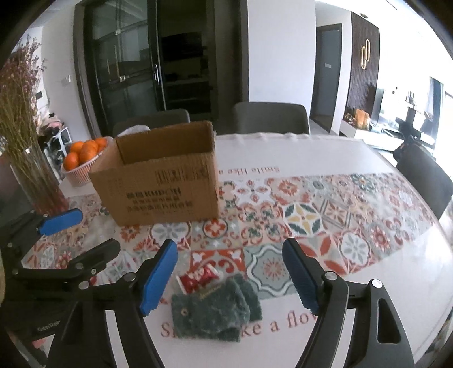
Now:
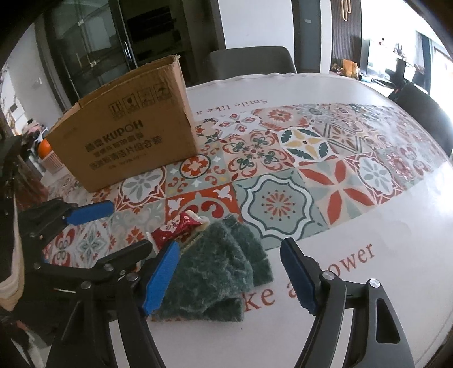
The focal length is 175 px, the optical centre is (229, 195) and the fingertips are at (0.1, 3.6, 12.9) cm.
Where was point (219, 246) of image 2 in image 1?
[231, 295]
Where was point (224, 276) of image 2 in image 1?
[232, 314]
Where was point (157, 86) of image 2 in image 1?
[199, 168]
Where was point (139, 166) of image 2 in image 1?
[169, 218]
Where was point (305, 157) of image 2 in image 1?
[300, 232]
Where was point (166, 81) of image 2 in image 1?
[206, 165]
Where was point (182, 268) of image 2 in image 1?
[205, 305]
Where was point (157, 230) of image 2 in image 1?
[185, 276]
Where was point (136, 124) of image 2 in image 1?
[175, 190]
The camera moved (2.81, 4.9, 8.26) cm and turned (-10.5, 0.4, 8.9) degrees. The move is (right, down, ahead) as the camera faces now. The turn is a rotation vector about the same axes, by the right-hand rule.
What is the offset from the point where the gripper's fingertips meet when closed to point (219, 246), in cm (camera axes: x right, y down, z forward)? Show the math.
Same point in image 1: (231, 295)
Lens distortion: too large to triangulate
Estimated depth: about 14.6 cm
Right of the camera: about -0.9 cm
Down from the camera: about 4.5 cm
Offset = (right, down, depth) - fingertips = (-0.9, 4.5, 14.6) - (0.1, 3.6, 12.9) = (-1.0, 0.9, 1.7) cm
Would closing now pinch that exact spot? maybe
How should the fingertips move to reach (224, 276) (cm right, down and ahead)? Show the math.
Same point in image 1: (232, 314)
Lens distortion: too large to triangulate
Estimated depth: about 12.9 cm
Right of the camera: about -0.4 cm
Down from the camera: about 6.6 cm
Offset = (right, down, depth) - fingertips = (-0.4, 6.6, 12.9) - (0.1, 3.6, 12.9) = (-0.5, 3.0, 0.0) cm
Would closing now pinch that exact spot? no
